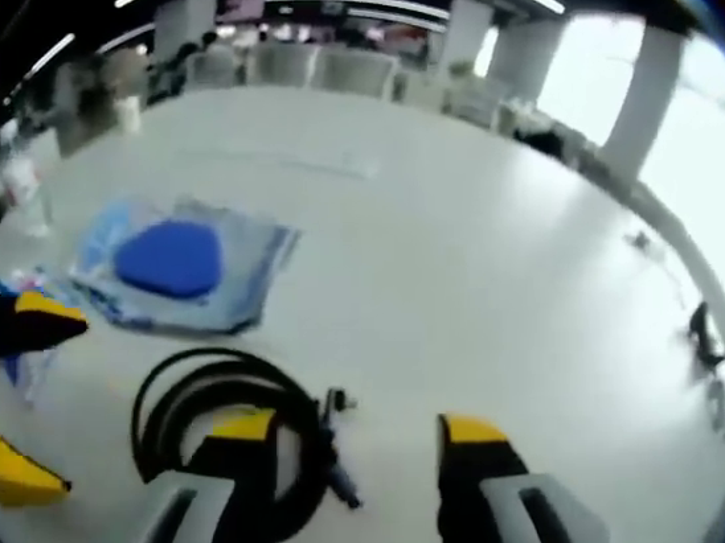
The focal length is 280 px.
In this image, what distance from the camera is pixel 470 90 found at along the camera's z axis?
90.12 inches

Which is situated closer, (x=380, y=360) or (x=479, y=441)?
(x=479, y=441)

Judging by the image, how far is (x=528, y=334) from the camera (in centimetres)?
20.9

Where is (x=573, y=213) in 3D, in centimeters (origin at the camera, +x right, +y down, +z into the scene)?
(43.1, -12.7, 44.9)

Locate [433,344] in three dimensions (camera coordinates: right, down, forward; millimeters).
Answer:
(50, 50, 188)

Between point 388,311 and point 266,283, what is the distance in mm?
87

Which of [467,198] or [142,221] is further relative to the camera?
[467,198]

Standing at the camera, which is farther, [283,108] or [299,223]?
[283,108]

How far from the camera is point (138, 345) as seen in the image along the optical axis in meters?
0.141

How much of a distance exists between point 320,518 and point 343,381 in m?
0.083

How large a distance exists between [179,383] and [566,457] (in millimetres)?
270

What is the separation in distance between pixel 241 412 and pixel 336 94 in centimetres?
85.3

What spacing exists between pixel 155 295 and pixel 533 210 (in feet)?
1.639

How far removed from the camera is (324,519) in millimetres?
100

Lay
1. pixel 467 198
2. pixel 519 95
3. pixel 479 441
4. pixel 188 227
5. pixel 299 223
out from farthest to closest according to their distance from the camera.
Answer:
pixel 519 95
pixel 467 198
pixel 299 223
pixel 188 227
pixel 479 441

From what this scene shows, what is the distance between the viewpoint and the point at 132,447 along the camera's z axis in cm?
8.9

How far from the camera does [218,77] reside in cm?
194.2

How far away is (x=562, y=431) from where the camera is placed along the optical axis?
0.148 m

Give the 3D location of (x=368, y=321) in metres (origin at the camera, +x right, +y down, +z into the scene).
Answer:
(0.004, 0.035, 0.192)

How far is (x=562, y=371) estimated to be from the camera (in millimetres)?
187

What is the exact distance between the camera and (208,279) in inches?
6.97

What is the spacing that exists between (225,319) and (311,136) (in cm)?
36.2

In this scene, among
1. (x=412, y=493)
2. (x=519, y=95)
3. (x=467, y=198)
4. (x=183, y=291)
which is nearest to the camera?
(x=412, y=493)
